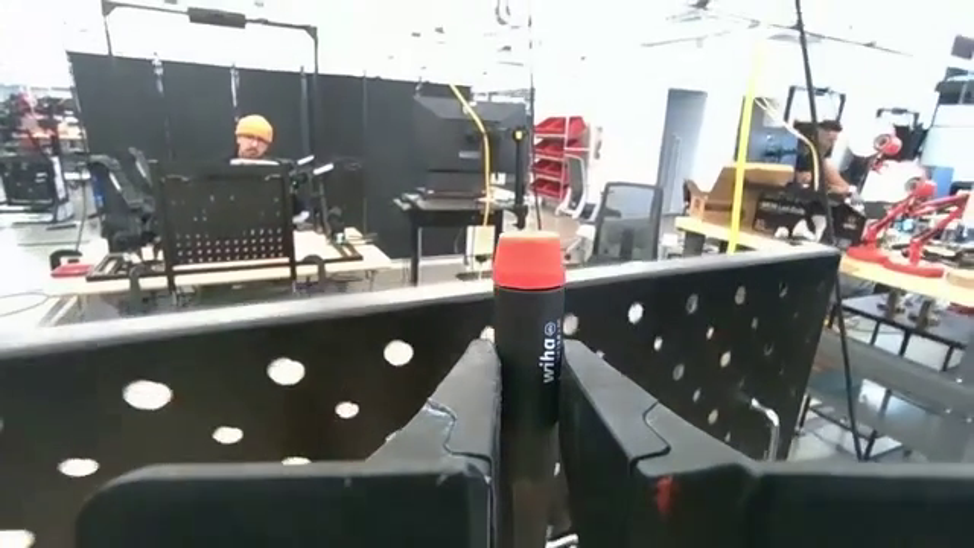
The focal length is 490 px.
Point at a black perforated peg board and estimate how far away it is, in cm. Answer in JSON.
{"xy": [285, 382], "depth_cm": 10.7}
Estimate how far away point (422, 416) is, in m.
0.069
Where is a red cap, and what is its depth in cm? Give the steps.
Position in the image: (528, 268)
Endpoints: (493, 261), (560, 261)
Apparent size = 560 − 493 = 67 px
Physical size ≈ 1.3 cm
Depth = focal length × physical size ÷ apparent size = 490 × 1.3 ÷ 67 = 9.5 cm
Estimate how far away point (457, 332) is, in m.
0.124
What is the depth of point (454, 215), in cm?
263.3
